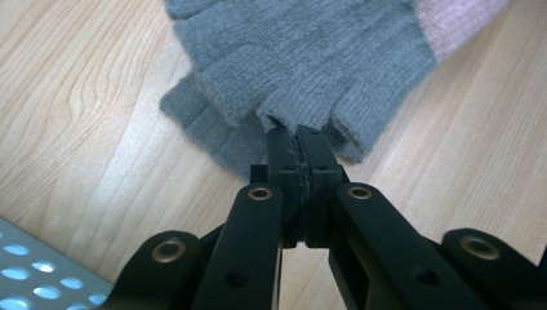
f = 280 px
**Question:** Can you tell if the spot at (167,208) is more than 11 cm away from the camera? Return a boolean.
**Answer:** true

